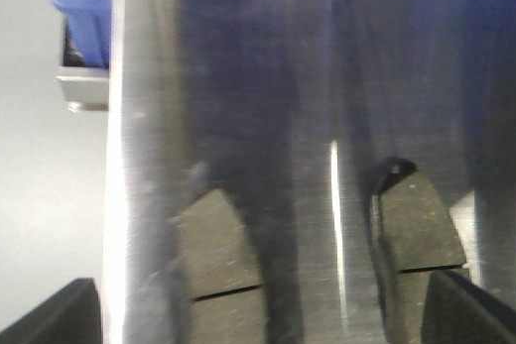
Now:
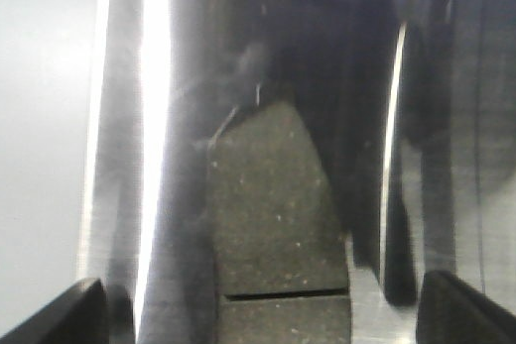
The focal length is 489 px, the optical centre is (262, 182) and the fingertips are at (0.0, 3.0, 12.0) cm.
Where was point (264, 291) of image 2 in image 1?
[213, 292]
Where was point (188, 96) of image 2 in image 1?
[163, 195]
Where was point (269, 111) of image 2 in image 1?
[209, 194]
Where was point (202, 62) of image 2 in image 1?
[170, 175]
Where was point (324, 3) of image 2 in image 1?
[237, 137]
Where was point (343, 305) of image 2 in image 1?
[258, 294]
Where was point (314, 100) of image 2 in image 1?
[235, 187]
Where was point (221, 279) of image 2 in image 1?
[189, 288]
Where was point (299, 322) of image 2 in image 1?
[234, 306]
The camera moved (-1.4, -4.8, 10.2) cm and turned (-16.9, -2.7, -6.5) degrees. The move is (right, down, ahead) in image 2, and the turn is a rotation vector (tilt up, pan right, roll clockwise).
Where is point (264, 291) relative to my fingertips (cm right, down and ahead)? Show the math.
In image 1: (213, 292)
Lens distortion: small
Without the rotation = (213, 292) rotated by (16.9, 2.7, 6.5) degrees = (233, 141)
Disparity in y = 141 - 291 = -150 px
Pixels from centre = 141 - 182 = -41 px
Depth = (focal length * move down - pixels from centre * move ahead) / disparity = (489 * (-4.8) - (-41) * 10.2) / (-150) = (-2347.2 - (-418.2)) / (-150) = -1929 / (-150) = 12.9 cm
Right of the camera = (x - centre x) * depth / focal length = (264 - 262) * 12.9 / 489 = 0.1 cm
Down from the camera = (y - centre y) * depth / focal length = (291 - 182) * 12.9 / 489 = 2.9 cm
Offset = (right, down, depth) - fingertips = (0.1, 2.9, 12.9) - (0.0, 3.0, 12.0) = (0.1, -0.1, 0.9) cm
Between the fingers? maybe
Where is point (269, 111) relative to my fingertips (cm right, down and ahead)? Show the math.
In image 1: (209, 194)
Lens distortion: small
Without the rotation = (209, 194) rotated by (16.9, 2.7, 6.5) degrees = (238, 42)
Disparity in y = 42 - 111 = -69 px
Pixels from centre = 42 - 182 = -140 px
Depth = (focal length * move down - pixels from centre * move ahead) / disparity = (489 * (-4.8) - (-140) * 10.2) / (-69) = (-2347.2 - (-1428)) / (-69) = -919.2 / (-69) = 13.3 cm
Right of the camera = (x - centre x) * depth / focal length = (269 - 262) * 13.3 / 489 = 0.2 cm
Down from the camera = (y - centre y) * depth / focal length = (111 - 182) * 13.3 / 489 = -1.9 cm
Offset = (right, down, depth) - fingertips = (0.2, -1.9, 13.3) - (0.0, 3.0, 12.0) = (0.2, -4.9, 1.3) cm
Between the fingers? no
